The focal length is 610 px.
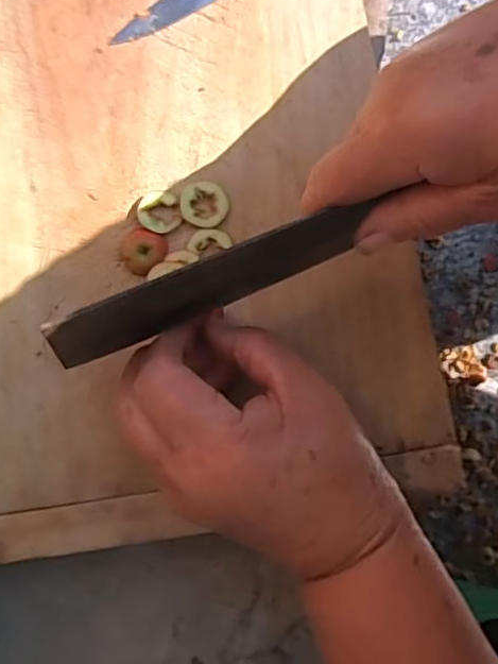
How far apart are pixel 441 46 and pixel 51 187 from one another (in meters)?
0.205

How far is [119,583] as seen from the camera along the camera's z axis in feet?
1.087

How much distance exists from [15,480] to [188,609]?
0.113 meters

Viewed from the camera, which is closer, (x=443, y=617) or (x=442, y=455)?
(x=443, y=617)

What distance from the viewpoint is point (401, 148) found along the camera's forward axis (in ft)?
0.681

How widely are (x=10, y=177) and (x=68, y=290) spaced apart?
70 mm

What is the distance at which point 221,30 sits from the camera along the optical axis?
33.1cm

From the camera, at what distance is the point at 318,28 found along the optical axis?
13.23 inches

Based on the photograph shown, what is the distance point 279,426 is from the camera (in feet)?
0.815

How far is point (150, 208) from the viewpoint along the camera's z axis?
0.315 m

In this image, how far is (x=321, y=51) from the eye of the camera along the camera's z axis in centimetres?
33.6

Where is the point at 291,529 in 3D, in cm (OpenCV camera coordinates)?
(1.6, 7.5, 25.2)

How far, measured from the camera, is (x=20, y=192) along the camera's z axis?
31.3 centimetres

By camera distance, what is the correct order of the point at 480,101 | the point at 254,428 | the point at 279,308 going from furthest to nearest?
the point at 279,308 > the point at 254,428 > the point at 480,101

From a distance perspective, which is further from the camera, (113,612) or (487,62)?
(113,612)

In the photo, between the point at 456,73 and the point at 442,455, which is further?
the point at 442,455

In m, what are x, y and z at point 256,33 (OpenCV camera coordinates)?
(0.005, -0.172, 0.333)

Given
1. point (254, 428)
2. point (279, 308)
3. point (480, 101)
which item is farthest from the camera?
point (279, 308)

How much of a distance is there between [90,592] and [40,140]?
0.783ft

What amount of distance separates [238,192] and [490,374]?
0.331m

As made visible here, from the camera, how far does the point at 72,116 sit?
319 mm

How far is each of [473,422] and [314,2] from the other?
14.66 inches

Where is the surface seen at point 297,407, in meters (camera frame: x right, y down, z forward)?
(0.019, 0.029, 0.253)
